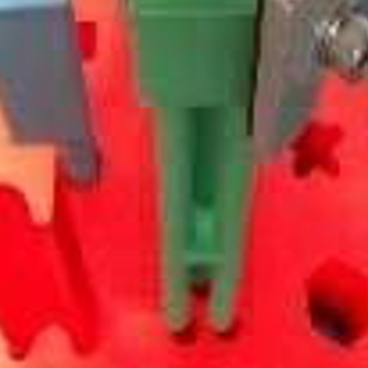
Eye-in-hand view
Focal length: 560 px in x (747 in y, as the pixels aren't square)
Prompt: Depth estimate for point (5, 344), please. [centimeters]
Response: Somewhere near 27.1 cm.

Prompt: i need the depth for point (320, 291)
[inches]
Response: Roughly 12.1 in from the viewpoint.

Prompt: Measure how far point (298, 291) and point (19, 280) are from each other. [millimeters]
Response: My estimate is 135 mm.

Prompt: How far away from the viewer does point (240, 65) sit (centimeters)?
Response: 14.6 cm, roughly.

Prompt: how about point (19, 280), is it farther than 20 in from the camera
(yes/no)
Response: no

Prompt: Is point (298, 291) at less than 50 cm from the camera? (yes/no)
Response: yes

